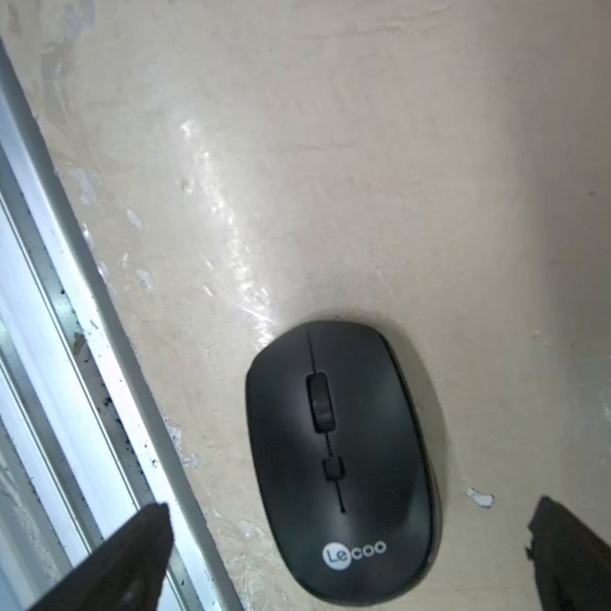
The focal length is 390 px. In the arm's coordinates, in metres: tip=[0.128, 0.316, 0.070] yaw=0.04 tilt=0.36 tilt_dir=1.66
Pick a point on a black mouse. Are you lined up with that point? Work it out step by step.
Black mouse: at (339, 454)
Spot straight below the gripper: (353, 471)
Error right in the picture ≈ -0.005 m
Error up in the picture ≈ 0.004 m
Picture right, in the arm's axes = (cos(yaw), sin(yaw)) = (cos(0.04), sin(0.04)) = (0.999, 0.040)
Picture up, in the arm's axes = (-sin(yaw), cos(yaw)) = (-0.040, 0.999)
Move = error right × picture right + error up × picture up = -0.005 × (0.999, 0.040) + 0.004 × (-0.040, 0.999) = (-0.005, 0.004) m
New position = tip + move = (0.128, 0.316) + (-0.005, 0.004) = (0.123, 0.320) m
Length of the move = √((-0.005)² + 0.004²) = 0.006 m
Lined up (within 0.02 m)? 0.006 < 0.02, so yes
